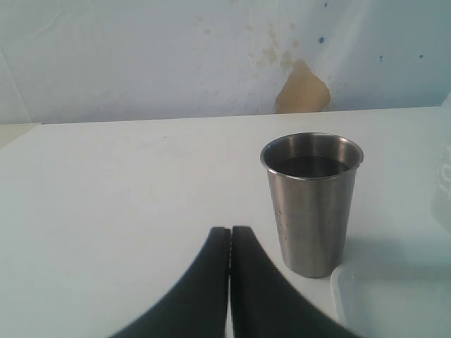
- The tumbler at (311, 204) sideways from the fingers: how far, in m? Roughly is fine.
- right: 0.07 meters
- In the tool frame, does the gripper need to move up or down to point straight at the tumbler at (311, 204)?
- down
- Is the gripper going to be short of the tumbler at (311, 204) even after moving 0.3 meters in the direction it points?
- no
